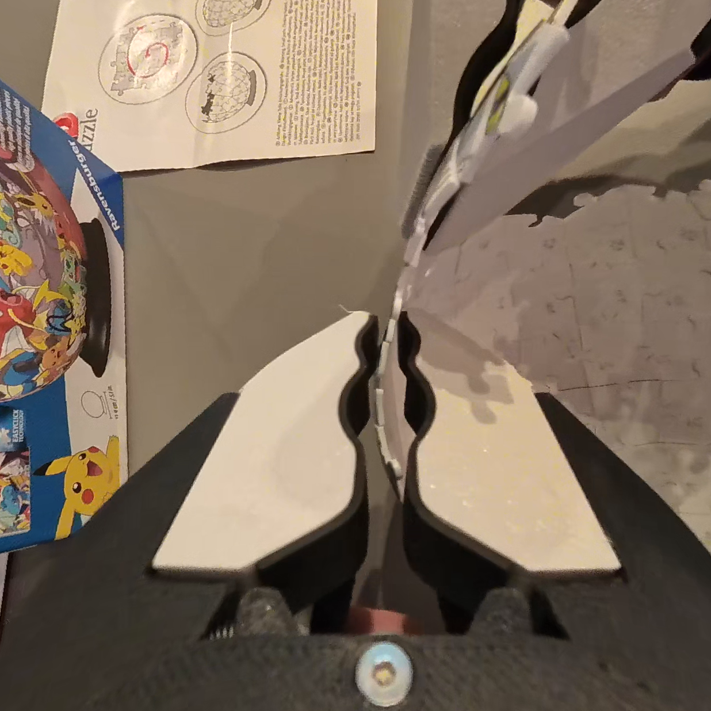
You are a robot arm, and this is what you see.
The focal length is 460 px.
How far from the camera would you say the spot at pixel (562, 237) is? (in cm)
15.3 cm
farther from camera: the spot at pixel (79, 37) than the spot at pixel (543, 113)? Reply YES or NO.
YES
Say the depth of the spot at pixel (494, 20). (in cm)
9.0 cm
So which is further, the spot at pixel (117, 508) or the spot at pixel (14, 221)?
the spot at pixel (14, 221)
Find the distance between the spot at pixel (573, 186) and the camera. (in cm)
21.4 cm
